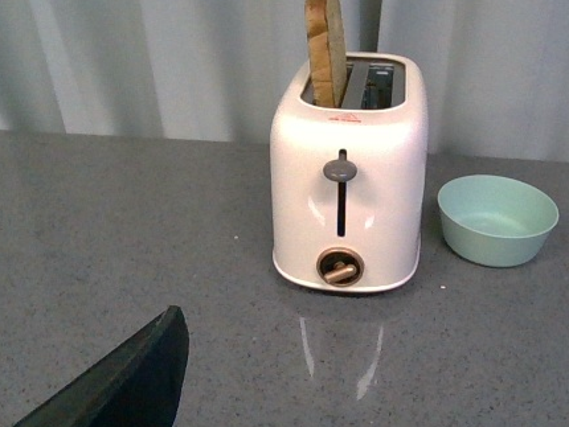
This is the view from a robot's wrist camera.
**Question:** Give a pixel on a bread slice, and its distance along the optical axis in mm.
**Answer:** <327, 44>, 431 mm

